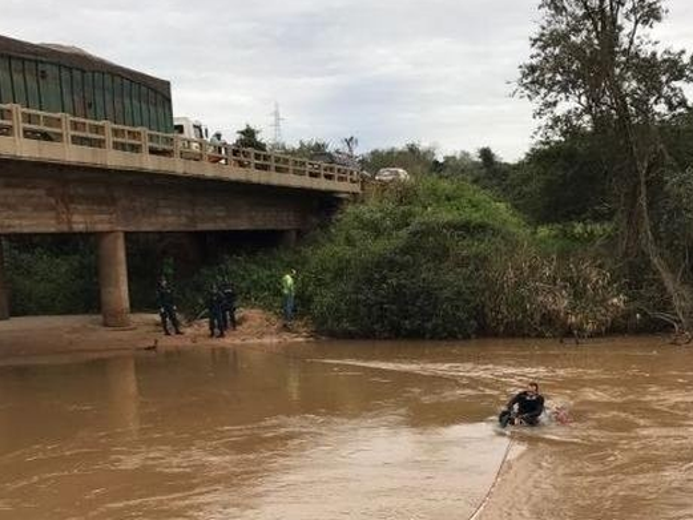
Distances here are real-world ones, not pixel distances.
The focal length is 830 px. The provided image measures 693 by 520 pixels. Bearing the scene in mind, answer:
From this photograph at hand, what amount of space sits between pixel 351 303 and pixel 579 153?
421 inches

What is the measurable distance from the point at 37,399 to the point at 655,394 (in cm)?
1214

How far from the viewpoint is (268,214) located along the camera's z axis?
34.6 metres

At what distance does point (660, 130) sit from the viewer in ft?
90.4

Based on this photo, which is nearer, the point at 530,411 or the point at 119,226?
the point at 530,411

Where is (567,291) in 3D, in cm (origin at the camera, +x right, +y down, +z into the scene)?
(656, 95, 2458)

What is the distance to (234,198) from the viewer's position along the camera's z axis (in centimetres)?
3202

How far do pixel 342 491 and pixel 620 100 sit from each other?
20242 mm

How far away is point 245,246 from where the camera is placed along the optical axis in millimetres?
37698

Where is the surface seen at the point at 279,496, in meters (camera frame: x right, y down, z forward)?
(-0.81, 2.89, 10.13)

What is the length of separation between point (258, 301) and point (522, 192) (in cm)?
1197

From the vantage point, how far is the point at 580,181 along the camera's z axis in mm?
30877

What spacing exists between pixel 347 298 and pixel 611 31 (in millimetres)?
12017

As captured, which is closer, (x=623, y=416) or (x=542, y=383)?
(x=623, y=416)

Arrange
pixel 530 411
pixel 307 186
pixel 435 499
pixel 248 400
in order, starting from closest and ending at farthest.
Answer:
pixel 435 499, pixel 530 411, pixel 248 400, pixel 307 186

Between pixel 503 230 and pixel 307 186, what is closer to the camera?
pixel 503 230

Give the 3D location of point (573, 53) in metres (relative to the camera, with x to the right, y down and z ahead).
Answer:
(7.21, -6.53, 26.22)

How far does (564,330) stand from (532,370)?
17.6 ft

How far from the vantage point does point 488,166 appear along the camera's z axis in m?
77.6

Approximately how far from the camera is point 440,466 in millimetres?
11364

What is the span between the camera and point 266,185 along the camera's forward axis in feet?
105

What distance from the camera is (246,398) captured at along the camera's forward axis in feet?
54.1

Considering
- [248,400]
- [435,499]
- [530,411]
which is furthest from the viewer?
[248,400]
